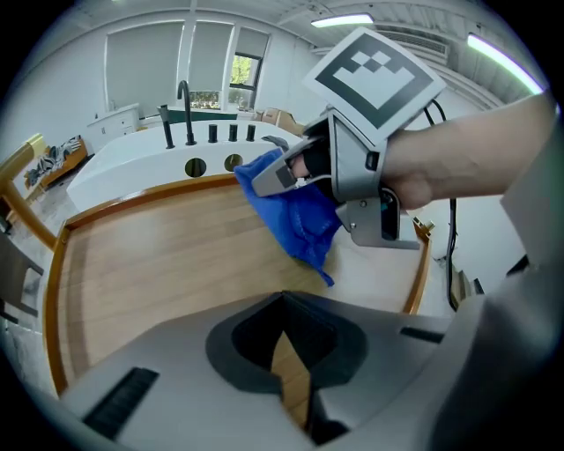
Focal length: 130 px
Q: Is the surface at (252, 247) more distant from the camera than 20 centimeters? Return JSON.
A: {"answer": false}
Q: From this vantage point, how far off is the cloth at pixel (300, 220), in cm? Return JSON.
A: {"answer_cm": 14.2}
Q: Measure the straight-line distance from the cloth at pixel (300, 220) to the surface at (390, 181). I need it in cm. Return JSON.
A: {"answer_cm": 9.5}
Q: Next, the distance between the surface at (174, 236) and the surface at (179, 266). I need it in cm. Return JSON.
A: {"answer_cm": 3.8}
Q: What is the depth value of the surface at (390, 181), in cm? Return JSON.
A: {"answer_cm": 9.4}
Q: What is the depth value of the surface at (174, 259), in cm? Return JSON.
A: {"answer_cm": 11.2}
Q: Depth to the surface at (372, 141), please. I need it in cm. Return JSON.
A: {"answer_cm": 7.1}
Q: the depth at the surface at (174, 236), in cm? Return JSON.
A: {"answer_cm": 12.5}
